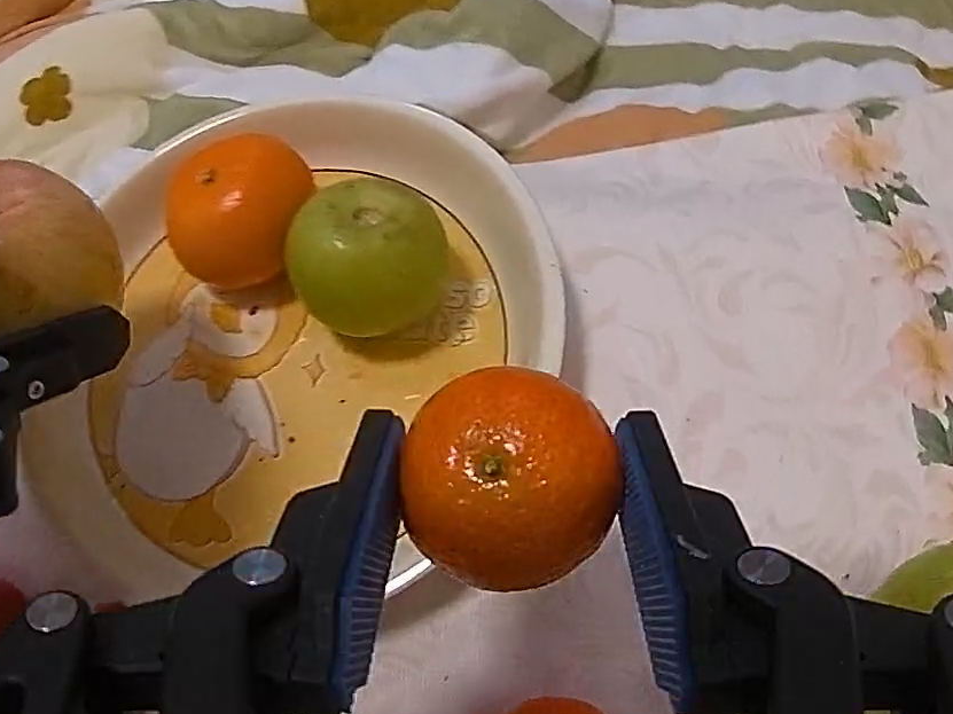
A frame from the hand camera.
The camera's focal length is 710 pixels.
If the robot picked up the plate at (174, 459), which horizontal direction would it need to carry it to reach the green apple at (366, 246)? Answer in JSON.
Answer: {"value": "right"}
quick one: in the image, would the plate at (174, 459) go down or up to get to the green apple at (366, 246)? Answer in JSON.
Answer: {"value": "up"}
Is the green apple at (366, 246) less than 30 mm wide from edge to edge? Answer in JSON.
Answer: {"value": false}
